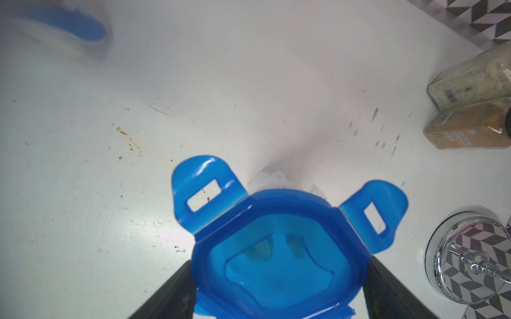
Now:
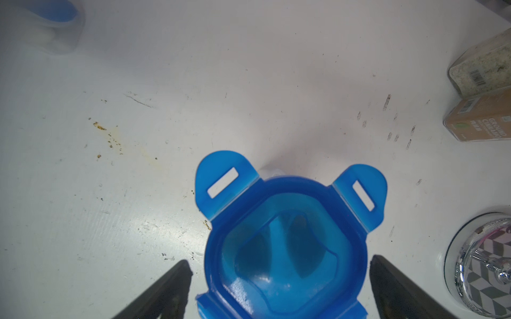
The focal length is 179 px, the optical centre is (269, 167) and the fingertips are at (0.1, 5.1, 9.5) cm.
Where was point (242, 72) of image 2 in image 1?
[249, 87]
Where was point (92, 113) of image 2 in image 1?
[115, 119]
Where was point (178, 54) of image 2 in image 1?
[193, 69]
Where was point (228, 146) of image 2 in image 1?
[235, 150]
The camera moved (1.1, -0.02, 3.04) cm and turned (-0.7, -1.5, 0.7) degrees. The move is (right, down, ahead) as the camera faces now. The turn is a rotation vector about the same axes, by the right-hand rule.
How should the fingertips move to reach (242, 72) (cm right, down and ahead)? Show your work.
Match in image 1: (249, 87)
Lens distortion: small, but non-square pixels can throw off triangulation
Depth by eye ~ 22.5 cm
Right of the camera ~ -3.4 cm
Down from the camera ~ -11.1 cm
From the fingertips = (right, down, depth) - fingertips = (-3.4, -11.1, 22.5) - (0.1, 5.1, 9.5) = (-3.5, -16.2, 13.0) cm
Between the fingers? no
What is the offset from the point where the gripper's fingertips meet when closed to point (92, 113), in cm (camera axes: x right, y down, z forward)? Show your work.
Match in image 1: (115, 119)
Lens distortion: small
Corrected for the turn = (115, 119) rotated by (0.7, 1.5, -0.7) degrees = (122, 120)
Disparity in x = 122 - 92 = 30 px
Pixels from centre = 122 - 269 = -147 px
Depth = (focal length * move right - pixels from centre * move ahead) / disparity = (179 * 1.1 - (-147) * 3.04) / 30 = (196.9 - (-446.88)) / 30 = 643.78 / 30 = 21.5 cm
Right of the camera ~ -21.5 cm
Down from the camera ~ -6.1 cm
From the fingertips = (right, down, depth) - fingertips = (-21.5, -6.1, 21.5) - (0.1, 5.1, 9.5) = (-21.6, -11.2, 12.0) cm
Between the fingers? no
